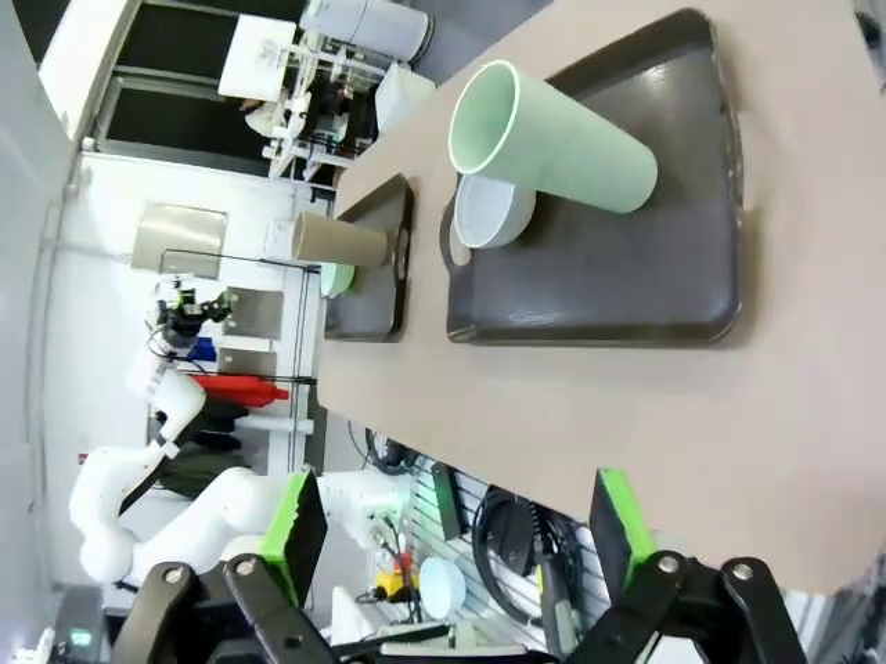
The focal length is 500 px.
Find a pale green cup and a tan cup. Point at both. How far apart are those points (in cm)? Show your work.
Pale green cup: at (518, 132), depth ≈ 30.1 cm
Tan cup: at (321, 238), depth ≈ 80.8 cm
Difference in the image plane ≈ 26.0 cm
Depth difference = 80.8 - 30.1 = 50.7 cm
Total distance = √(difference in the image plane² + depth difference²) = √(26.0² + 50.7²) = 57.0 cm
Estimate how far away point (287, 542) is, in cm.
11.0
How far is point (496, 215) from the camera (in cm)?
55.0
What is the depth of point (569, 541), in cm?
62.3
